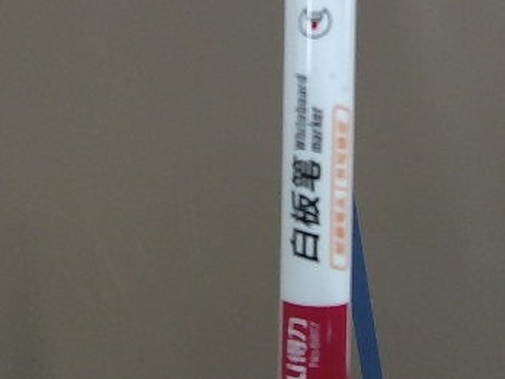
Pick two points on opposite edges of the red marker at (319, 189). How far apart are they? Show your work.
Real size ≈ 1.2 cm
Endpoints: (283, 189), (351, 190)
Size in pixels = √((351 − 283)² + (190 − 189)²) = 68 px
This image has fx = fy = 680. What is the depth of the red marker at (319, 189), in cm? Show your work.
Depth = focal length × real size ÷ size in pixels = 680 × 1.2 ÷ 68 = 12.0 cm
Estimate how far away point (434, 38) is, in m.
0.33
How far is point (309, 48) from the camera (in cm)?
11.4
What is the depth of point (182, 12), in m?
0.33
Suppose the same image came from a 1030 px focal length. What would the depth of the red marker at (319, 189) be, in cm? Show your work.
Depth = focal length × real size ÷ size in pixels = 1030 × 1.2 ÷ 68 = 18.2 cm
